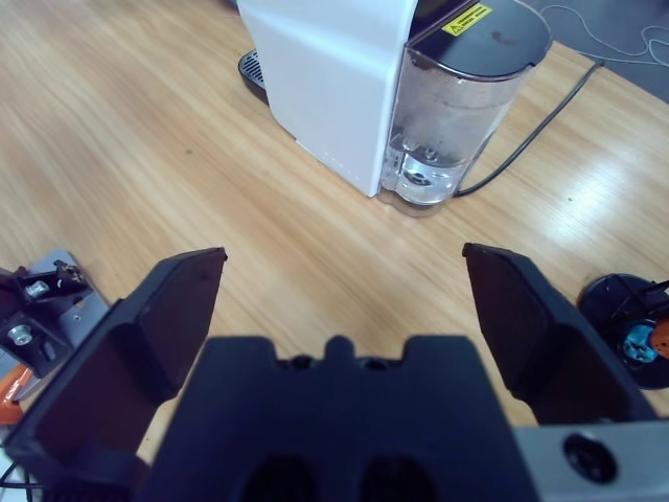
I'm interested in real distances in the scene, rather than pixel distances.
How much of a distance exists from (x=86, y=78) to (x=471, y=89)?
52.8 centimetres

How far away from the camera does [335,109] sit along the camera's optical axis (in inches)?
11.23

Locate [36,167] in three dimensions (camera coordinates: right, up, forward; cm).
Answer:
(-37.5, 11.9, 36.8)

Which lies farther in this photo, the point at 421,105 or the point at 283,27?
the point at 283,27

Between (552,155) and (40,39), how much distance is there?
2.591 feet

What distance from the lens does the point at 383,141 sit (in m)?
0.275

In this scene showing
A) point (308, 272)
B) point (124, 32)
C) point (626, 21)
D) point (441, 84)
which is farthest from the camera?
point (626, 21)

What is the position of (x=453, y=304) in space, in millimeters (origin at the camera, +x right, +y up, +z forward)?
(109, -39, 305)

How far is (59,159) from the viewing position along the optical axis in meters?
0.373

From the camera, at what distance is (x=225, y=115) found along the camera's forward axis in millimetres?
402

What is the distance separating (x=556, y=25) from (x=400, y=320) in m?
2.285

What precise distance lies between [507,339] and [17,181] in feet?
1.743

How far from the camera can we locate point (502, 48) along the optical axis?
19.9 cm

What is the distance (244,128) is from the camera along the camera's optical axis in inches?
15.48

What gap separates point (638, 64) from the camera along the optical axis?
5.211 feet

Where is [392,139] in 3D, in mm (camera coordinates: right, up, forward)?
(44, 110, 272)

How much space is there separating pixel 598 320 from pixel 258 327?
320 mm

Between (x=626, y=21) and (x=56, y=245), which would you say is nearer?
(x=56, y=245)

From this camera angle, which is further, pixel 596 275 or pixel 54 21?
pixel 54 21

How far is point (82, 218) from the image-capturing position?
0.341 metres

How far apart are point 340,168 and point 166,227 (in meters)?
0.200

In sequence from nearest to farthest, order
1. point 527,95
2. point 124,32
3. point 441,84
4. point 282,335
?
1. point 441,84
2. point 282,335
3. point 527,95
4. point 124,32

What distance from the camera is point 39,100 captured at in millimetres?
414
